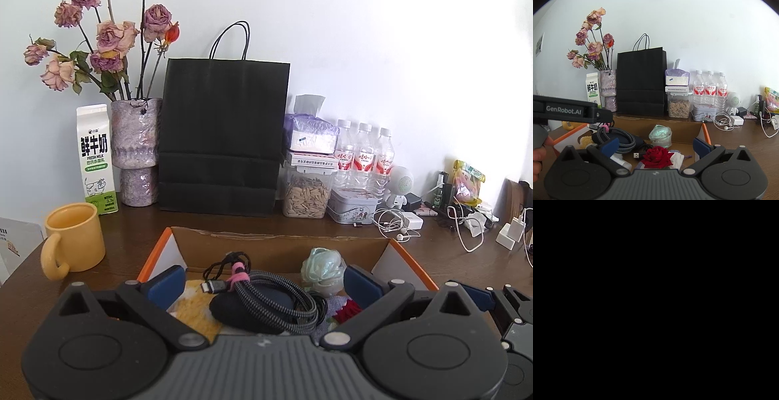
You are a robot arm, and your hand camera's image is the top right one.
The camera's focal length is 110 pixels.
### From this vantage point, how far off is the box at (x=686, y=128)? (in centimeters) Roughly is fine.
31 cm, roughly.

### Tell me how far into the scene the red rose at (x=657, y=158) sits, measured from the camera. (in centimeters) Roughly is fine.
Roughly 19 cm from the viewpoint.

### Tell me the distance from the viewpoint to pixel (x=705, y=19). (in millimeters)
I'd estimate 443 mm.

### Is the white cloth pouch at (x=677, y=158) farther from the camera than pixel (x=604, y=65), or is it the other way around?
The more distant is pixel (x=604, y=65).

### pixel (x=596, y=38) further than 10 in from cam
Yes

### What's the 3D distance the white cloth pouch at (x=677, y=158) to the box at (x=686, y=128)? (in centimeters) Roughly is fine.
Roughly 11 cm.

